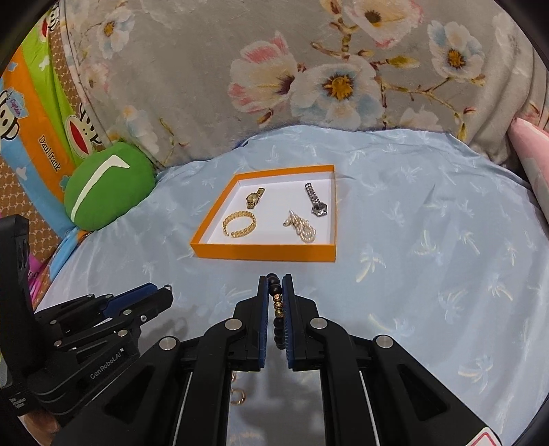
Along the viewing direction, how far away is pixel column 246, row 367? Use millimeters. Seen from the camera, pixel column 246, row 367 lies at a depth of 65 millimeters.
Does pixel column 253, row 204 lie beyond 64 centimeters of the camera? no
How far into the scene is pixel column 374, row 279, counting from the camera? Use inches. Pixel column 374, row 279 sits 8.7 inches from the camera.
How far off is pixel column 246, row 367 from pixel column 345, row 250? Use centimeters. The actual distance between pixel column 345, row 250 and pixel column 246, row 367 is close to 22.4 centimeters.
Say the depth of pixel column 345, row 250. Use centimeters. Pixel column 345, row 250 has a depth from the camera of 26.4 centimeters.
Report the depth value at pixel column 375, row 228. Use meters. Pixel column 375, row 228 sits 0.280 meters from the camera.
